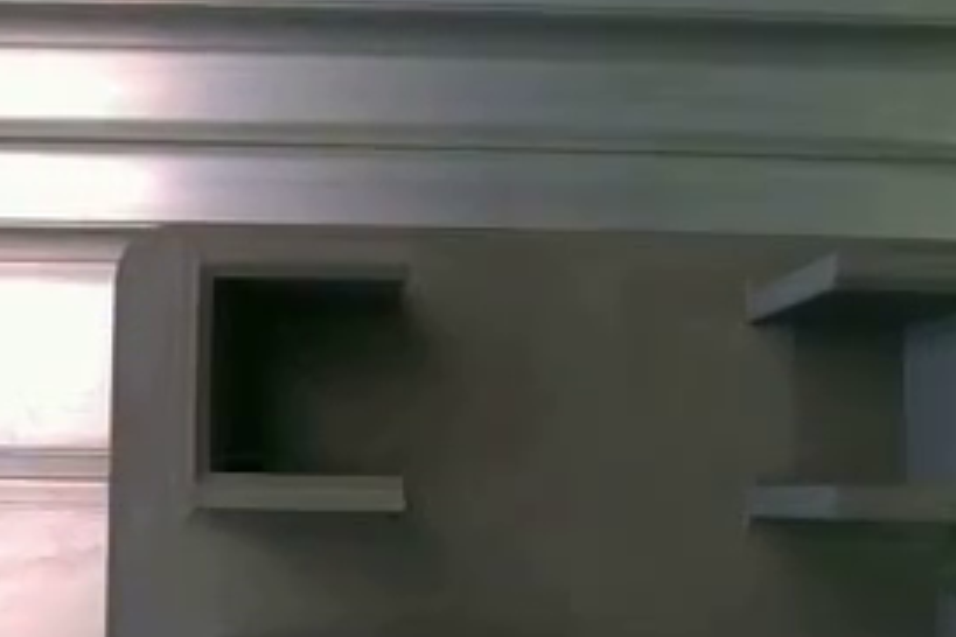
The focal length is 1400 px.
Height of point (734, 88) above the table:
0.0 cm.
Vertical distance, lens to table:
24.3 cm.
